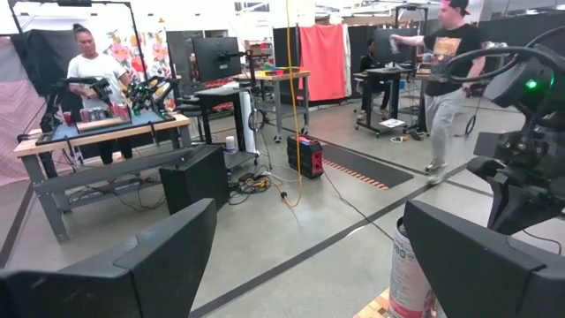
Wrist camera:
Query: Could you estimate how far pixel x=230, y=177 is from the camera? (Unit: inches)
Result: 129.4 inches
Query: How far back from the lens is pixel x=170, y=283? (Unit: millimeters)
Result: 73 millimeters
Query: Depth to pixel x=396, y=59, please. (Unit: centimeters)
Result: 368.1 centimeters
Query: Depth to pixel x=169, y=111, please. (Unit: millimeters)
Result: 2736 millimeters
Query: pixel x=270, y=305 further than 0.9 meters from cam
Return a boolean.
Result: True
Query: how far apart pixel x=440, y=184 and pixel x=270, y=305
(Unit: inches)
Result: 82.7 inches
